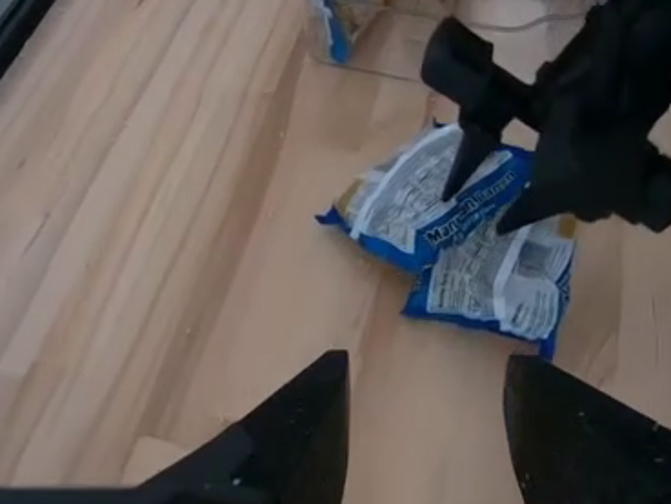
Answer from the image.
Is the spot at pixel x=211, y=483 further back in the scene than the spot at pixel x=360, y=166? True or false?
Answer: False.
What is the true 3D distance from the spot at pixel x=370, y=31 to the spot at pixel x=211, y=483?
Answer: Around 57.9 cm.
Range to the spot at pixel x=344, y=139?
Answer: Around 52.4 cm.
From the camera, how far is the spot at pixel x=157, y=222?
Answer: Around 48.7 cm.
